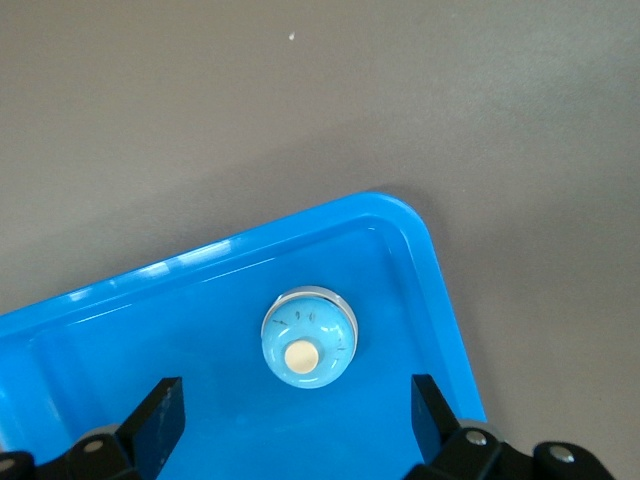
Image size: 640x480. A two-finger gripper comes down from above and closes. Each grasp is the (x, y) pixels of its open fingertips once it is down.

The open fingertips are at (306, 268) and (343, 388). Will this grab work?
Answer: Yes

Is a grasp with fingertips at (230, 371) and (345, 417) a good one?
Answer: No

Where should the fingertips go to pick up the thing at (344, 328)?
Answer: [[250, 309], [370, 354]]

